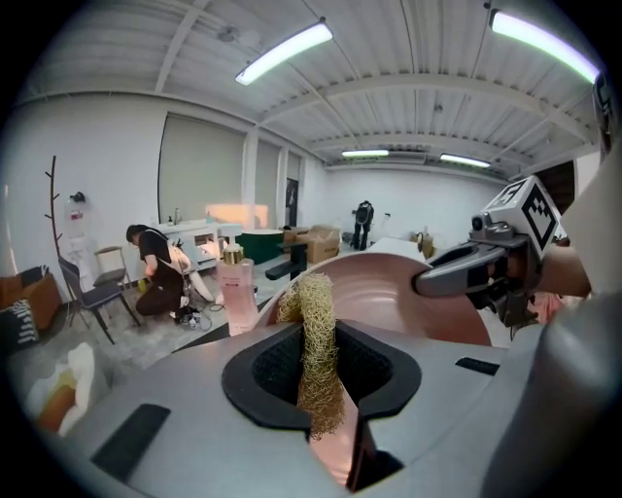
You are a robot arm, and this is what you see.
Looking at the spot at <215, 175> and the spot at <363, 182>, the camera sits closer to the spot at <215, 175>.
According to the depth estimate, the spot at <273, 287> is 6.3 feet from the camera.
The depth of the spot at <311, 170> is 14.0 feet.
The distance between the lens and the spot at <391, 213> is 14.2 feet.
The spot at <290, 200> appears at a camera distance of 13.6 feet.
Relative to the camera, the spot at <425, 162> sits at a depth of 11.5 feet.
